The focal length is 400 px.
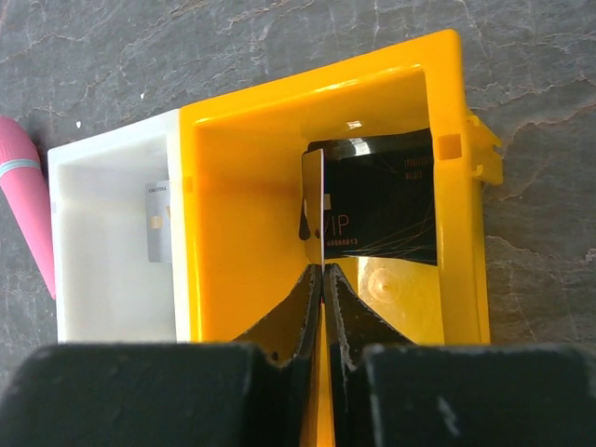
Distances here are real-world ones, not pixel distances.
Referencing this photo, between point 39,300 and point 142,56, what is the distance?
283 millimetres

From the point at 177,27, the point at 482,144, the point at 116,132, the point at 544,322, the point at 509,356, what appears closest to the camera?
the point at 509,356

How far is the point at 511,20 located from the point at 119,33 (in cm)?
30.7

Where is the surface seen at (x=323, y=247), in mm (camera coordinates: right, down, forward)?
(14, 13, 214)

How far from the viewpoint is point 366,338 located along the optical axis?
0.078m

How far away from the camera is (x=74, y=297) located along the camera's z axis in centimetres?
25.0

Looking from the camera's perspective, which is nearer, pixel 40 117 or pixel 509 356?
pixel 509 356

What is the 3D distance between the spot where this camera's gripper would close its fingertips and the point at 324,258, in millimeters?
67

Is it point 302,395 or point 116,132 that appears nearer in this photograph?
point 302,395

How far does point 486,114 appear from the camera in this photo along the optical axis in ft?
0.589

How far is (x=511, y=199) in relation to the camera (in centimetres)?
17.4

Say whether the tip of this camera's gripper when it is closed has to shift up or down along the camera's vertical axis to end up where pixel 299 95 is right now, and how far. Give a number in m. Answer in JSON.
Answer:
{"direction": "up", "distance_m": 0.064}

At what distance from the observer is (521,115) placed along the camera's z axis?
0.171 metres

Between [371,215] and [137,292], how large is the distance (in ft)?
0.572

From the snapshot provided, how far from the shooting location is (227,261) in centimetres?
18.5

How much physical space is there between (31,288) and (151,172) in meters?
0.285

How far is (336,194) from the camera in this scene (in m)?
0.209

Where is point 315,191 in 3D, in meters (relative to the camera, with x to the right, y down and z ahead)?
(0.010, -0.017, 0.219)

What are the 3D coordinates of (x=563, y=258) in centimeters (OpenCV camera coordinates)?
(11.3, 1.5, 16.2)

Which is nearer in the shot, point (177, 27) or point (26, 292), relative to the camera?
point (177, 27)

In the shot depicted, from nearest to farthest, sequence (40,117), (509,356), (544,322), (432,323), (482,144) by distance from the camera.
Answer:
1. (509,356)
2. (482,144)
3. (544,322)
4. (432,323)
5. (40,117)

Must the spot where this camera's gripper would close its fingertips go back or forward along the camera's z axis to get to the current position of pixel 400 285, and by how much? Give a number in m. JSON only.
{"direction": "forward", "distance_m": 0.052}

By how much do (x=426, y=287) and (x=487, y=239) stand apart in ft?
0.120

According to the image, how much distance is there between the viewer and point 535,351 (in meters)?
0.032

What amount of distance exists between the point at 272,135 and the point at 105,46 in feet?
0.831

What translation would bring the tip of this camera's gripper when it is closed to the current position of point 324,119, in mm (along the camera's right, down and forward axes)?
(2, -62, 22)

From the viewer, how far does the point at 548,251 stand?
16.6 cm
